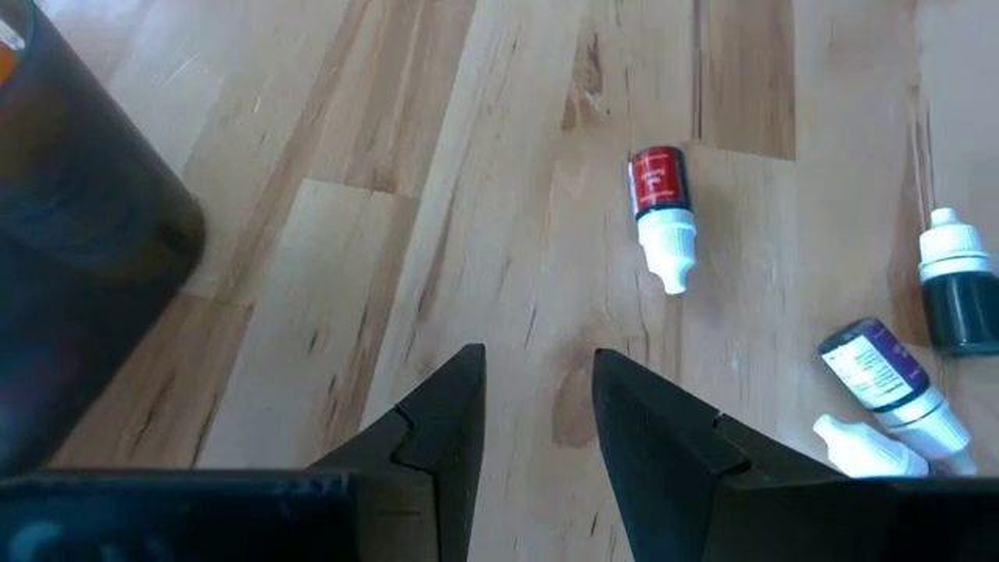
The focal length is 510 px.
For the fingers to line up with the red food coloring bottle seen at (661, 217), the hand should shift 4.1cm right.
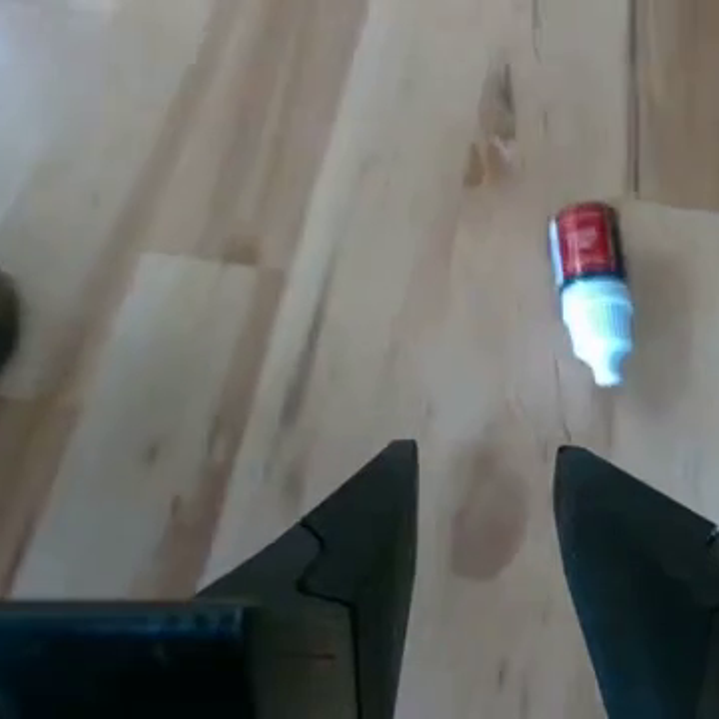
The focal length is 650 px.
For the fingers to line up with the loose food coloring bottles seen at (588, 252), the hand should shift 2.9cm right.
